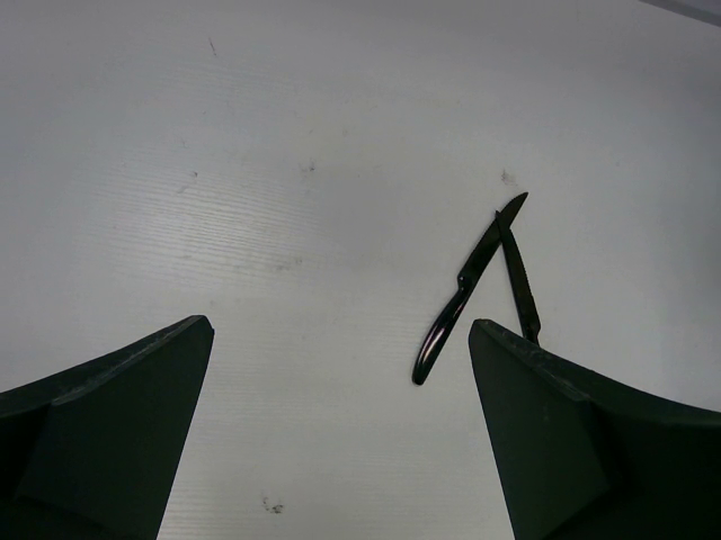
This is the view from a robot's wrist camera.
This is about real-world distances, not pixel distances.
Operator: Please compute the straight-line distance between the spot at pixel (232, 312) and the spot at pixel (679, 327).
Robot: 449 mm.
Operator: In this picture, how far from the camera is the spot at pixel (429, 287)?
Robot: 387 mm.
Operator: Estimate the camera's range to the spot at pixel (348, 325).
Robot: 364 mm.
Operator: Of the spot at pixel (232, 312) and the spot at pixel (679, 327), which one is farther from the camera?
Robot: The spot at pixel (679, 327).
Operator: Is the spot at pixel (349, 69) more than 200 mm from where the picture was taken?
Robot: Yep.
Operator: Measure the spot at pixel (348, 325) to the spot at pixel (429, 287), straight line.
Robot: 81 mm.
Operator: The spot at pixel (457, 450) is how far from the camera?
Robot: 371 mm.
